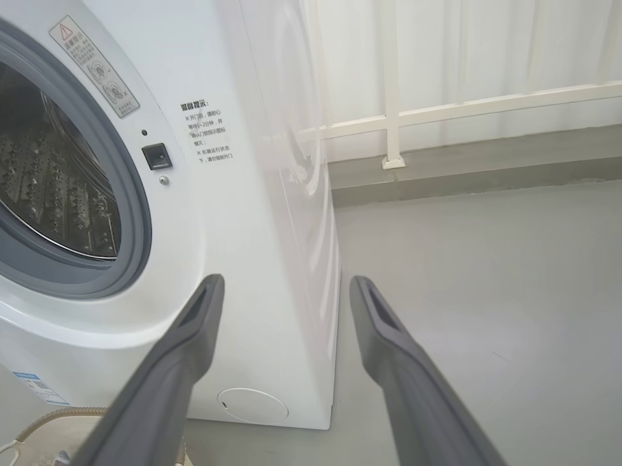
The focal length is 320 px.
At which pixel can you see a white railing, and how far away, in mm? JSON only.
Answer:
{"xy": [478, 103], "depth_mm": 919}

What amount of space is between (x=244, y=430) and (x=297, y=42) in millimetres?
566

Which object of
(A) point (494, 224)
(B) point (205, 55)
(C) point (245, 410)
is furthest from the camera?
(A) point (494, 224)

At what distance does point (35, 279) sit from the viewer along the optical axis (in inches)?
14.47

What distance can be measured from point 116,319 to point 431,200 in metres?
0.89

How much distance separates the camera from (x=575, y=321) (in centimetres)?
57.1

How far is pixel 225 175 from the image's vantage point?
0.24 meters

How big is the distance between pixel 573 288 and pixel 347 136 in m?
0.71

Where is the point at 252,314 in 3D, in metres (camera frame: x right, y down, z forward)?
(-0.062, 0.086, 0.327)

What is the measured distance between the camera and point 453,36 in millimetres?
885

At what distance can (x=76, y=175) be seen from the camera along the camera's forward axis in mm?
547

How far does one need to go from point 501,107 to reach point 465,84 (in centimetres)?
12.0

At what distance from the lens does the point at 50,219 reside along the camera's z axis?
46.7cm

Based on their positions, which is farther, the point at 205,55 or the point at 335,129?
the point at 335,129

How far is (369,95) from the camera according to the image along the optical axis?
3.128 ft

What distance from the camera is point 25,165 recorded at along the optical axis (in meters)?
0.45

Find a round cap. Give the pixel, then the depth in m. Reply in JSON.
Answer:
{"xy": [252, 406], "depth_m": 0.433}

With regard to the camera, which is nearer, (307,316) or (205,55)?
(205,55)

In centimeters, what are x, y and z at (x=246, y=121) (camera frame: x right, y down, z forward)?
(-4.5, -7.8, 21.9)
